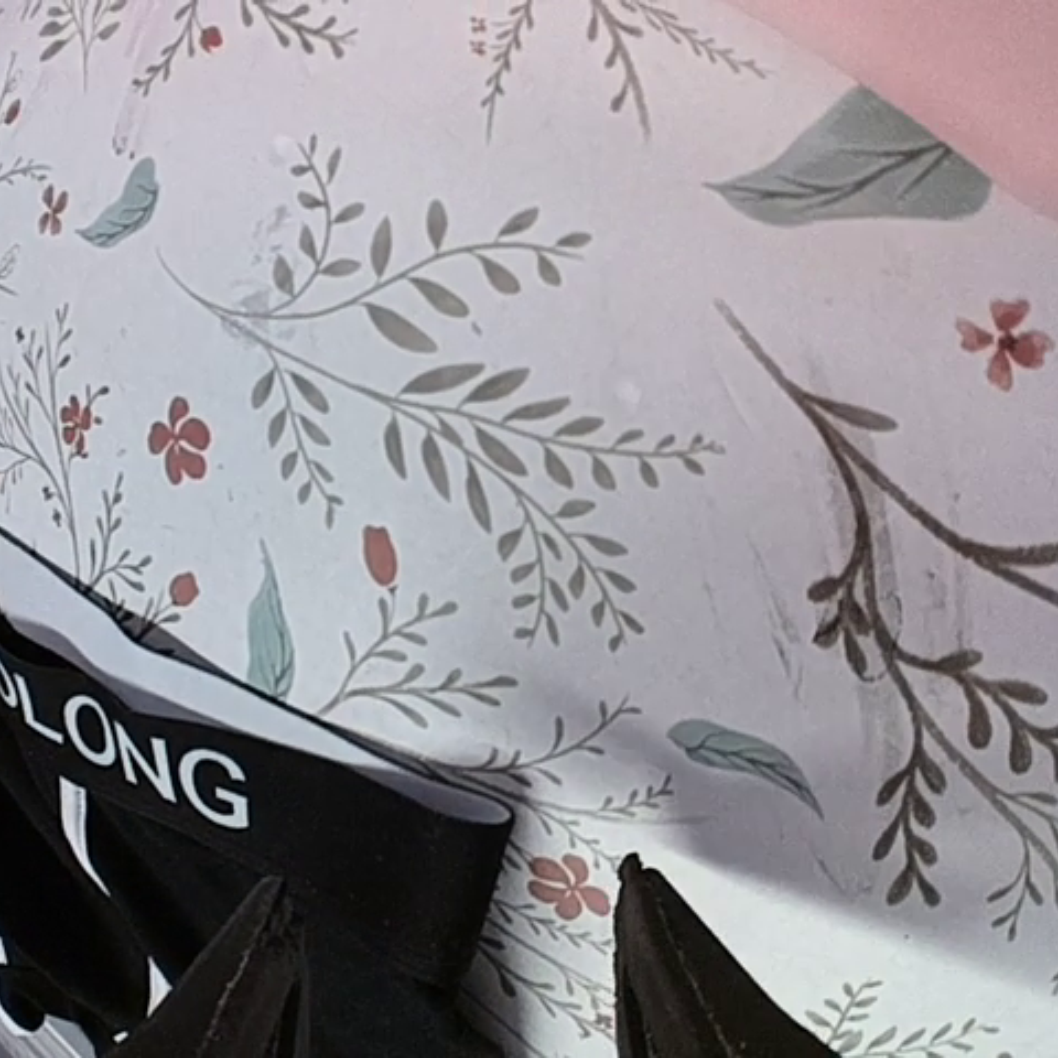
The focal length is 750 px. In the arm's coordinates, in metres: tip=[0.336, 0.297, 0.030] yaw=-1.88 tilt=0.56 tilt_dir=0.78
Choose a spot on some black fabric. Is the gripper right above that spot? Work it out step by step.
Black fabric: pixel (389, 876)
Spot straight below the gripper: (529, 825)
Error right in the picture: about -0.024 m
Error up in the picture: about -0.014 m
Picture right, in the arm's axes = (cos(yaw), sin(yaw)) = (cos(-1.88), sin(-1.88)) = (-0.304, -0.953)
Picture up, in the arm's axes = (-sin(yaw), cos(yaw)) = (0.953, -0.304)
Move = error right * picture right + error up * picture up = -0.024 * (-0.304, -0.953) + (-0.014) * (0.953, -0.304) = (-0.006, 0.027) m
Target = tip + move = (0.336, 0.297) + (-0.006, 0.027) = (0.330, 0.324) m
Distance to move = sqrt((-0.006)^2 + 0.027^2) = 0.028 m
Lined up (within 0.02 m)? 0.028 >= 0.02, so no
